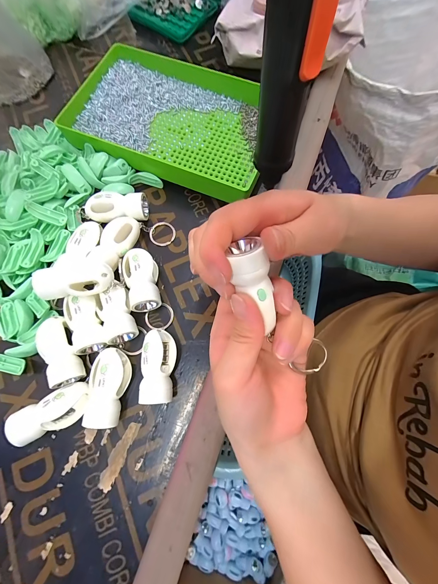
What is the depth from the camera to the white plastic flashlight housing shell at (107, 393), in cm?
23.0
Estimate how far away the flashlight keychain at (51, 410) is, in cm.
22.4
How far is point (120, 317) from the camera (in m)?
0.232
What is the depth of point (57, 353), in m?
0.229
